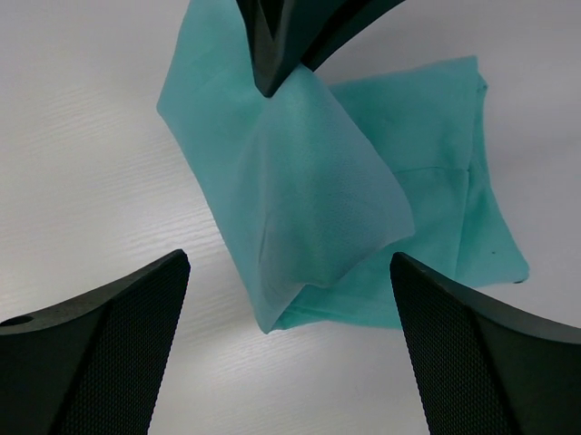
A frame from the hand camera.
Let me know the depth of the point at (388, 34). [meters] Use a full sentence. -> The estimated depth of the point at (388, 34) from the camera is 0.295 meters.
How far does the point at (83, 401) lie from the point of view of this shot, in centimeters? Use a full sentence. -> Measured from the camera, the point at (83, 401) is 7.8 centimeters away.
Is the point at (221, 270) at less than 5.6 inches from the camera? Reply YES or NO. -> NO
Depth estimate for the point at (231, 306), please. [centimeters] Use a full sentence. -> The depth of the point at (231, 306) is 29.0 centimeters.
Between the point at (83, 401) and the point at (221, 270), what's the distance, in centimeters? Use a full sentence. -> The segment joining the point at (83, 401) and the point at (221, 270) has a length of 21.3 centimeters.
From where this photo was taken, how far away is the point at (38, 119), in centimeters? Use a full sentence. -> From where the picture was taken, the point at (38, 119) is about 28.7 centimeters away.
